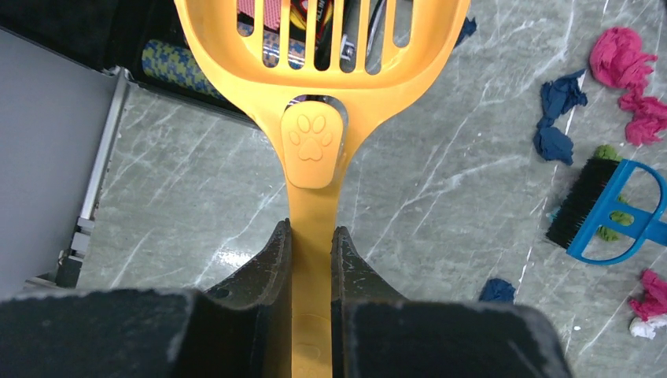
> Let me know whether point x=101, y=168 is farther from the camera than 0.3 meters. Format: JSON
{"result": true}
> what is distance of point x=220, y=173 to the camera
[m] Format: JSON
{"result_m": 0.392}
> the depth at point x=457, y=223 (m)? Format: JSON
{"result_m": 0.400}
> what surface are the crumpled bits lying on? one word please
floor
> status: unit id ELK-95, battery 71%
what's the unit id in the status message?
it's ELK-95
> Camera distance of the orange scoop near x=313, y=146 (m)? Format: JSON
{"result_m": 0.109}
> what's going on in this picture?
a black gripper is holding a yellow-orange slotted scoop with a paw print on it above a grey marbled floor, with crumpled bits of cloth or paper, a blue brush and an open drawer around it.
